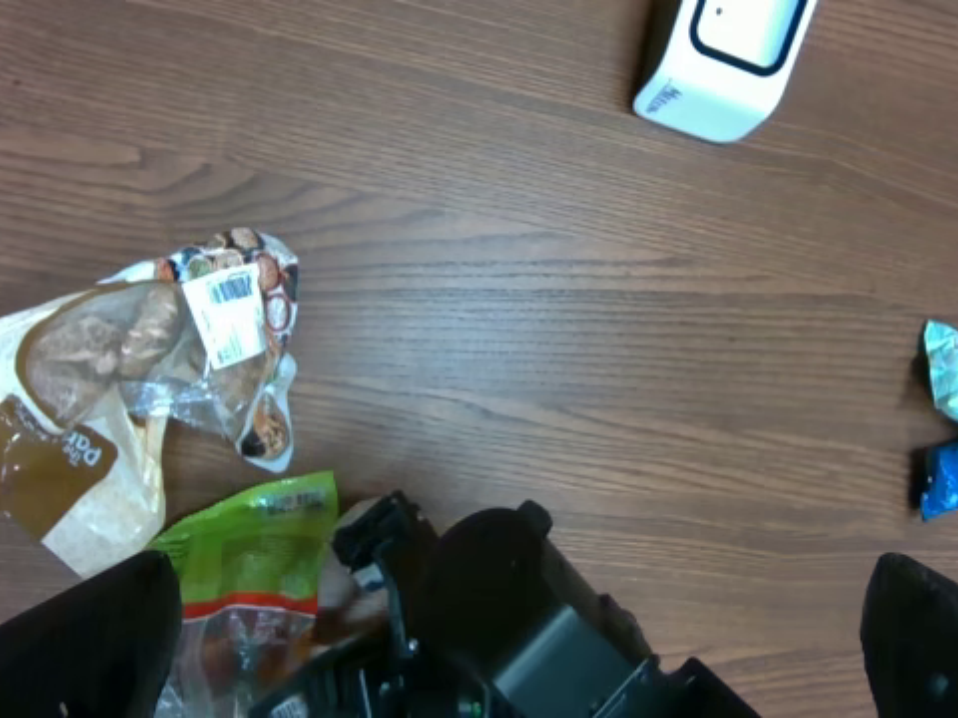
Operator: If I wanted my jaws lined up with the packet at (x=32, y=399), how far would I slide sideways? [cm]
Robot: 24.5 to the left
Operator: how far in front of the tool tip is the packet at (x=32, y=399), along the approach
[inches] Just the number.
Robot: 8.4
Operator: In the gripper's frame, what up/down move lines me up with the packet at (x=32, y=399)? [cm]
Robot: 9.0 down
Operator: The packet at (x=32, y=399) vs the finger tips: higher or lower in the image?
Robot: higher
